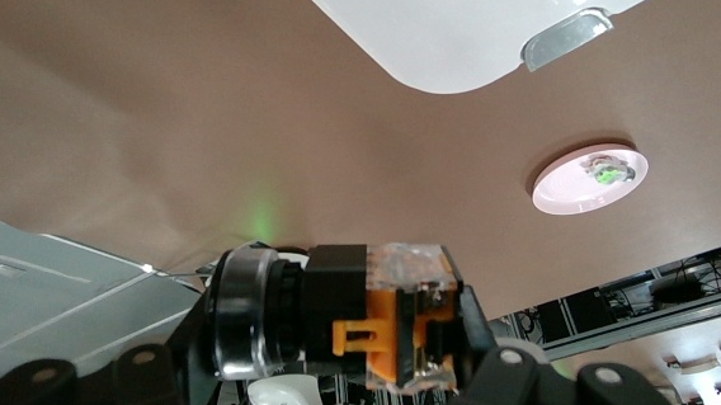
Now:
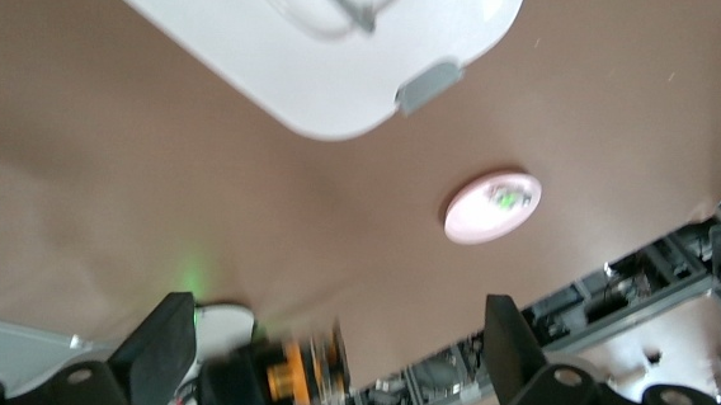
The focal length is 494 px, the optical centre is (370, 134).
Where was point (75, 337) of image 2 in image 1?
[149, 265]
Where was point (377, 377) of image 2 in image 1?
hidden
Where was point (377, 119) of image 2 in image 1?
[494, 75]
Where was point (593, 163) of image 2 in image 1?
[715, 141]
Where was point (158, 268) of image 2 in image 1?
[230, 209]
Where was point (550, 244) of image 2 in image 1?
[643, 225]
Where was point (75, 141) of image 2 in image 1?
[154, 74]
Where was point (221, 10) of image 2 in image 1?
out of view
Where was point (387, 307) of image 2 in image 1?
hidden
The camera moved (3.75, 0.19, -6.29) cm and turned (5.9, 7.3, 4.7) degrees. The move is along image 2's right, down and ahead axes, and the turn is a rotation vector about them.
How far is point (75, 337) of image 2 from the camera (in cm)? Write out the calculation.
Match in image 1: (149, 265)
Lens distortion: small
Corrected for the turn = (149, 265) rotated by (-5.9, -7.3, -4.7) degrees = (74, 355)
Disparity in y = 355 - 337 = 18 px
Pixels from centre = 355 - 134 = 221 px
Depth = (focal length * move down - pixels from centre * move ahead) / disparity = (494 * 0.19 - 221 * (-6.29)) / 18 = (93.86 - (-1390.09)) / 18 = 1483.95 / 18 = 82.4 cm
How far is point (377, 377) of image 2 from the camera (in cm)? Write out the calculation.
Match in image 1: hidden, so can't triangulate
Depth by eye ≈ 133.7 cm
